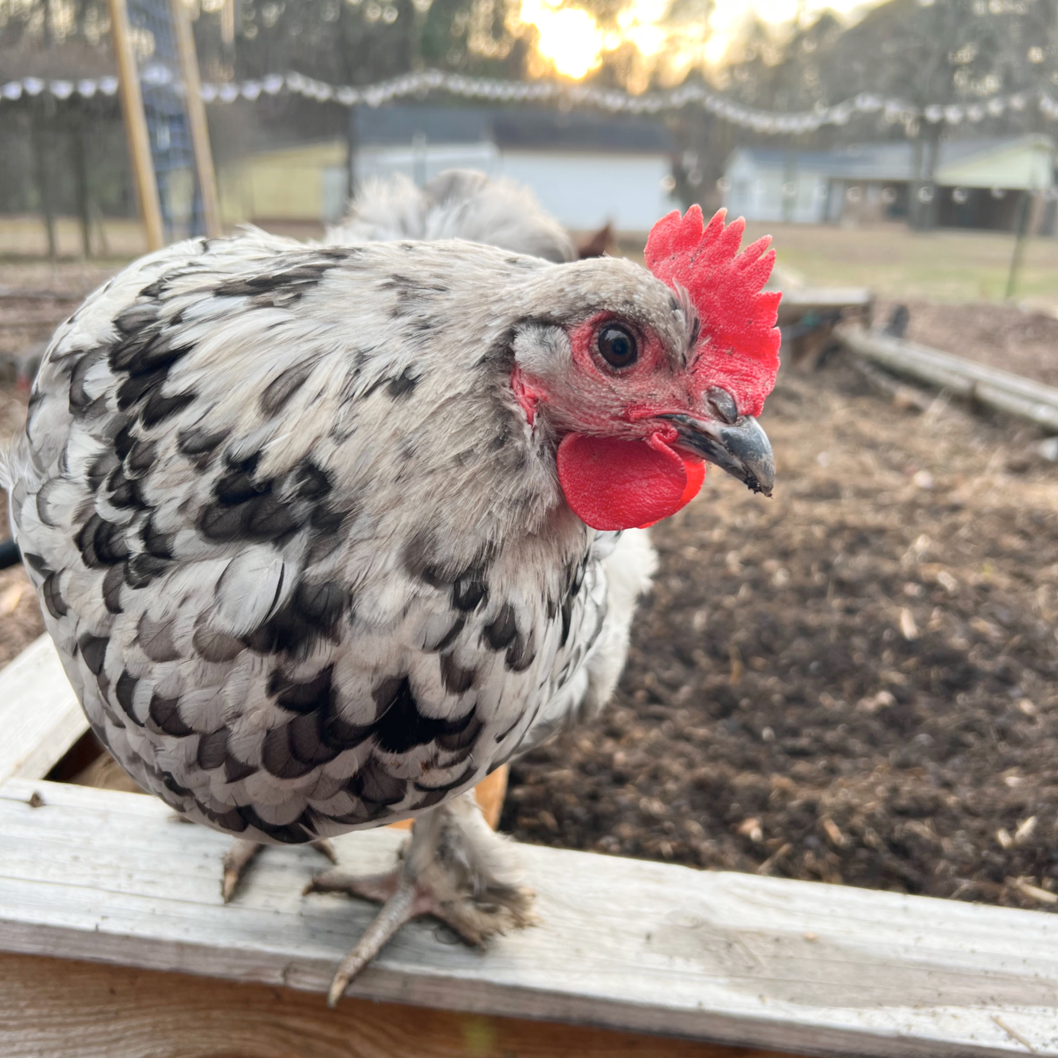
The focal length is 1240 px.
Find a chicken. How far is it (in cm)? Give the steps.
Location: (454, 214)
Edges: (350, 207), (564, 228)
Size in pixels = √((564 − 350)² + (228 − 207)²) = 215 px
True size ≈ 20.0 cm
Distance from the camera = focal length × true size ÷ size in pixels = 1240 × 20.0 ÷ 215 = 115.3 cm
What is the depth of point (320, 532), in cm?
74.0
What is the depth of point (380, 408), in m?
0.745
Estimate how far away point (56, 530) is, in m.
0.797
